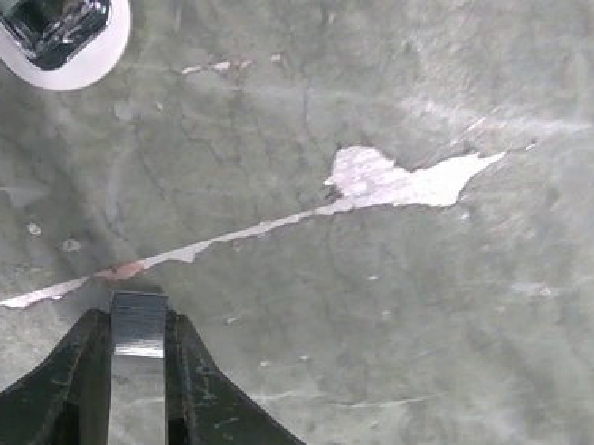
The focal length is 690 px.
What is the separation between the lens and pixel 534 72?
152mm

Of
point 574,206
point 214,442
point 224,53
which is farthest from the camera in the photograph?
point 574,206

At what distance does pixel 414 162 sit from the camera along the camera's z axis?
153mm

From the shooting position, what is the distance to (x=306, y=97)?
145 millimetres

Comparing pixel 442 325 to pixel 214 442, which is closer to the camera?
pixel 214 442

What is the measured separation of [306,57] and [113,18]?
1.58 inches

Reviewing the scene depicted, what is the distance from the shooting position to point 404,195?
0.15 m

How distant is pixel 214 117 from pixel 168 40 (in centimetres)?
1.8

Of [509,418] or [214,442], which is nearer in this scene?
[214,442]

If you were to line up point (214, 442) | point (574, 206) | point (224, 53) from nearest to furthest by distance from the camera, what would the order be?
point (214, 442)
point (224, 53)
point (574, 206)

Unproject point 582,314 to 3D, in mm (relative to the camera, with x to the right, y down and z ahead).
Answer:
(64, 21, 170)

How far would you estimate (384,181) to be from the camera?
15.3 centimetres

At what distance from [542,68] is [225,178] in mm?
68

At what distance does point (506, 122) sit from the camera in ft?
0.51

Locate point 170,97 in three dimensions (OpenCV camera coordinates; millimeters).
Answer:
(-26, -26, 140)

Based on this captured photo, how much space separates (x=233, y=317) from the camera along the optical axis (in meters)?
0.16

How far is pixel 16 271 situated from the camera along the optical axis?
5.67 inches

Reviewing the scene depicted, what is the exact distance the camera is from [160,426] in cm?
16.0

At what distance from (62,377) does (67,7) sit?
6.5 centimetres

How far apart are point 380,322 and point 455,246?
0.02 m

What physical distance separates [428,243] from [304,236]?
0.090ft

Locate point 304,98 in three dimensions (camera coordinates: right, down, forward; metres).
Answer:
(0.001, -0.025, 0.145)
